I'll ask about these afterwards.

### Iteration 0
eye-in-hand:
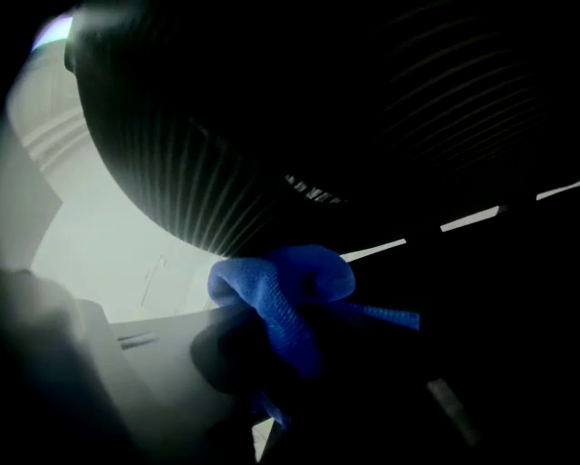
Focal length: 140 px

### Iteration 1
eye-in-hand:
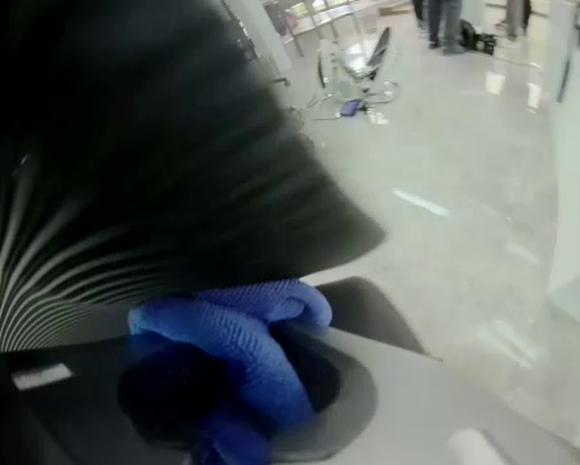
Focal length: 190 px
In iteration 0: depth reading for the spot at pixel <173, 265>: 80 centimetres
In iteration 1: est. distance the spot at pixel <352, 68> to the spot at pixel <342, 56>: 9 centimetres
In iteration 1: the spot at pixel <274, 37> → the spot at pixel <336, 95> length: 175 centimetres
